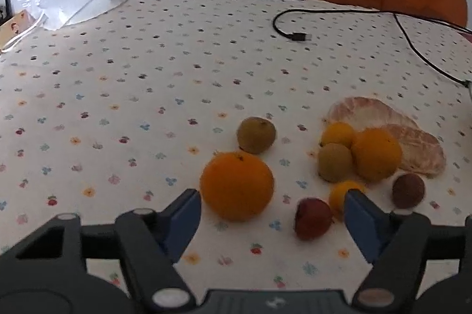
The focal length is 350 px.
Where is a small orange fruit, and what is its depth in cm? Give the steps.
Pixel: (235, 181)
Edges: (211, 159), (263, 211)
Size in pixels = sqrt((263 - 211)^2 + (211 - 159)^2) = 74 px
Actual size: about 4.2 cm
Depth = focal length * actual size / size in pixels = 350 * 4.2 / 74 = 19.9 cm
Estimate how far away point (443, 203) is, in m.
0.242
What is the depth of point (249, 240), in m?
0.193
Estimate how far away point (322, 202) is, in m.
0.200
